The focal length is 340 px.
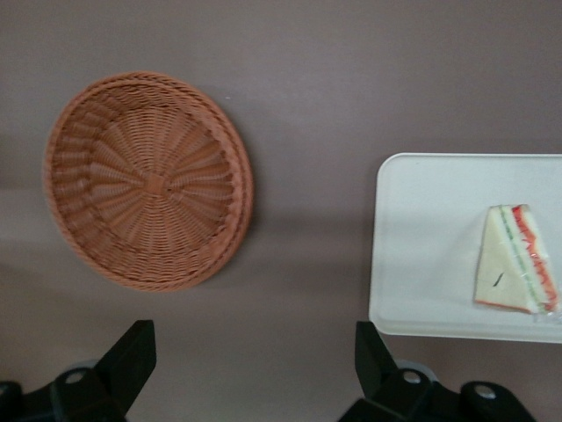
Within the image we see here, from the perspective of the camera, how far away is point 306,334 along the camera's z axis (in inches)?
20.74

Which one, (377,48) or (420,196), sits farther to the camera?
(420,196)

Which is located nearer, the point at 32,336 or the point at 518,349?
the point at 518,349

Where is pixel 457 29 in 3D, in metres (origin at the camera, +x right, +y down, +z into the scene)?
(0.219, -0.234, 0.425)

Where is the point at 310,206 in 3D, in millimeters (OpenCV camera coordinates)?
(38, -14, 487)

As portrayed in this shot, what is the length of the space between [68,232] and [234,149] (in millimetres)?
269

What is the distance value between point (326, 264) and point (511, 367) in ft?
1.036

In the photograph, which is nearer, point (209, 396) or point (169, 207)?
point (169, 207)

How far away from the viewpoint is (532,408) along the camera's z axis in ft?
1.676

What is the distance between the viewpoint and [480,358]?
505 mm

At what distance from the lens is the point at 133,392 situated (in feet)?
0.417

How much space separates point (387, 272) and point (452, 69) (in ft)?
0.935

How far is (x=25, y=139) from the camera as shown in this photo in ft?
1.678

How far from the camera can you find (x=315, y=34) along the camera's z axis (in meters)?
0.443

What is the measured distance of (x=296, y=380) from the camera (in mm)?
544

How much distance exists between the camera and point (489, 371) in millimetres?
507

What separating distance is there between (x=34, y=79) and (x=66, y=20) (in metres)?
0.097
